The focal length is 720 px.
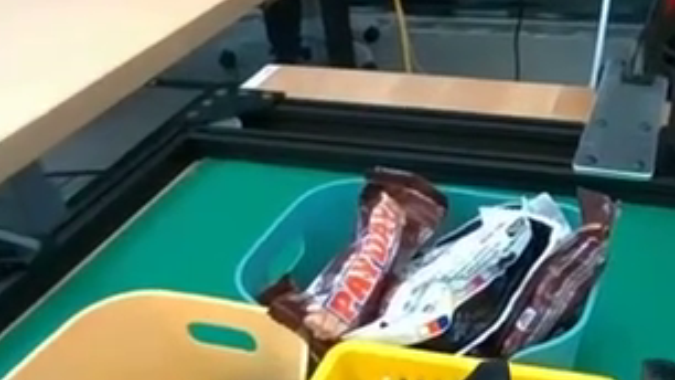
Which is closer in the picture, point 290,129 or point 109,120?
point 290,129

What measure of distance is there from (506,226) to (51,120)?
0.440m

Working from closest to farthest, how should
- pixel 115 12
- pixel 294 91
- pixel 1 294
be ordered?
pixel 1 294 < pixel 294 91 < pixel 115 12

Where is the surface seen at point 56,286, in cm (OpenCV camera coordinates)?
(-15.6, 5.6, 44.0)

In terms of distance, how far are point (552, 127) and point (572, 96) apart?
7.5 centimetres

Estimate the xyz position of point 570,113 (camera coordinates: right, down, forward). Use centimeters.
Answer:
(17.6, -5.9, 52.9)

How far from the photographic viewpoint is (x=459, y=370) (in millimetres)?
255

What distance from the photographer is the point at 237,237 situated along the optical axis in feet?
1.498

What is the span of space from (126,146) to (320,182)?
209 millimetres

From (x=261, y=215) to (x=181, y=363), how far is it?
0.163m

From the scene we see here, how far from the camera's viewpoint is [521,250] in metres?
0.286

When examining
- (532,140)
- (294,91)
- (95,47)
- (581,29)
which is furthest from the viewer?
(581,29)

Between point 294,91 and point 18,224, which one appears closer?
point 18,224

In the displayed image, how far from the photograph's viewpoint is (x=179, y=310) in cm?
31.5

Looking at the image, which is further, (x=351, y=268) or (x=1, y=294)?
(x=1, y=294)

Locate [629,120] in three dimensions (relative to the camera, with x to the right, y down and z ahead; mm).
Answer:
(202, -50, 476)

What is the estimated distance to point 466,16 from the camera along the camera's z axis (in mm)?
3093

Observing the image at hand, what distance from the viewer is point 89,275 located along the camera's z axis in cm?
44.6

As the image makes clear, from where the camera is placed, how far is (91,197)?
1.613ft

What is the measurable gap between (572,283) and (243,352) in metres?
0.141

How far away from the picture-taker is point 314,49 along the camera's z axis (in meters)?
2.671

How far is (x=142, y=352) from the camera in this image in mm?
323

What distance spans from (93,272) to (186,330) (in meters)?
0.151
